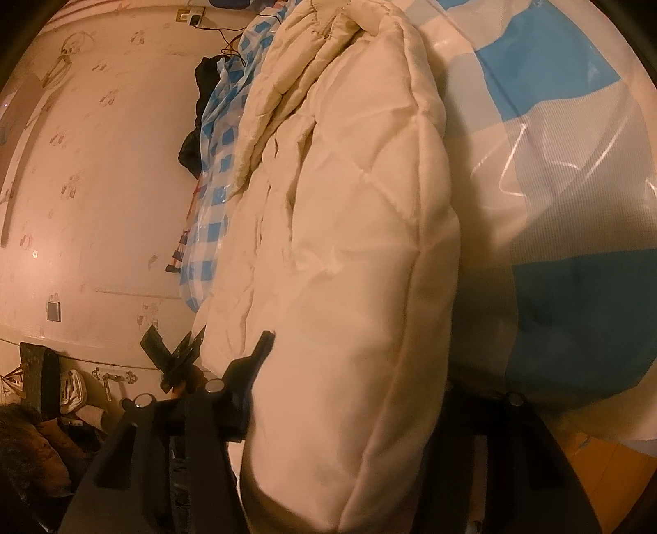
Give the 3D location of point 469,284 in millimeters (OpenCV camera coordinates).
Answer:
(48, 3, 77)

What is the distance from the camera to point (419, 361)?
0.200 feet

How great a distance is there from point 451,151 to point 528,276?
56mm

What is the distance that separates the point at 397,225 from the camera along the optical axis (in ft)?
0.232

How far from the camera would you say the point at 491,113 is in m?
0.064

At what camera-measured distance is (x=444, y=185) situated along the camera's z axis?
7.1 centimetres

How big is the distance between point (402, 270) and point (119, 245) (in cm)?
109.6

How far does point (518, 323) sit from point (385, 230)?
2.06 inches

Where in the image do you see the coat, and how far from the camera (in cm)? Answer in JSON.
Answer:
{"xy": [361, 185], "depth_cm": 8.7}

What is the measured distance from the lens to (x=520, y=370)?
0.198ft

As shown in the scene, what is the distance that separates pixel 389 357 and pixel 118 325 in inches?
43.22

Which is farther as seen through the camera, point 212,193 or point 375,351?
point 212,193

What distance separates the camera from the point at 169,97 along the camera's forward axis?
821mm

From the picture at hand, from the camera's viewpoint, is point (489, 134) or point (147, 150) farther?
point (147, 150)

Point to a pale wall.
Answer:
(102, 164)

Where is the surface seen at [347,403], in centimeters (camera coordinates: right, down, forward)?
(0.4, 3.2, 5.8)

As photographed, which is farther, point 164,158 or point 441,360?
point 164,158

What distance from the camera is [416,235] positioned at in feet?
0.222

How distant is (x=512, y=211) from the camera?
0.201 ft
